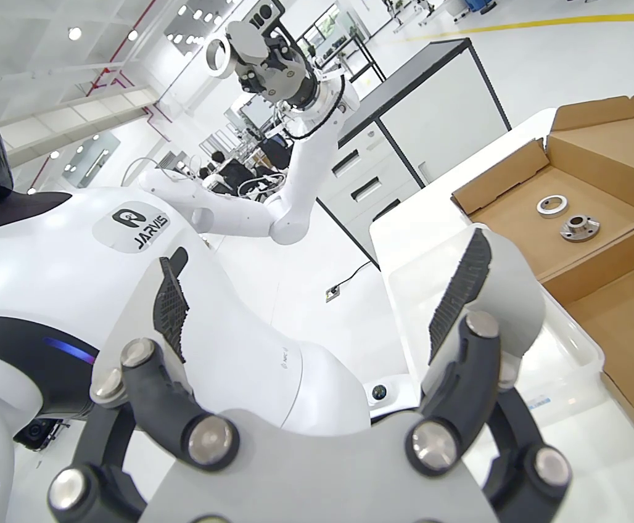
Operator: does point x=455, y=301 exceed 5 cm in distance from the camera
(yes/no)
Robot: Yes
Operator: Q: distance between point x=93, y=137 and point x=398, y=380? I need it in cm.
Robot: 625.9 cm
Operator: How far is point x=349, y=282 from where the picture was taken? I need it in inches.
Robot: 91.0 in
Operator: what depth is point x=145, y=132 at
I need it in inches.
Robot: 222.2 in
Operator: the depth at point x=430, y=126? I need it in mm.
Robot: 957 mm
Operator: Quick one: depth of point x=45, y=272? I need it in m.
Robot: 0.284 m
